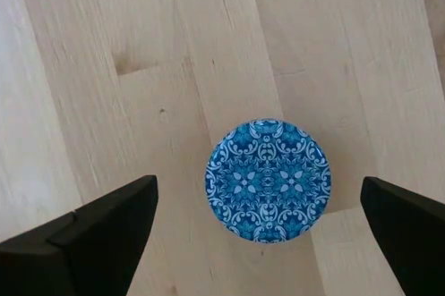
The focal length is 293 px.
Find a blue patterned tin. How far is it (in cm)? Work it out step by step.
Location: (268, 179)
Endpoints: (223, 137), (312, 226)
Span in the image = √((312 − 223)² + (226 − 137)²) = 126 px
Actual span ≈ 5.9 cm
Depth = focal length × actual span ÷ span in the image = 293 × 5.9 ÷ 126 = 13.7 cm
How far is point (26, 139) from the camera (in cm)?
18.9
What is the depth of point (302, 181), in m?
0.138
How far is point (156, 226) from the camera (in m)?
0.186
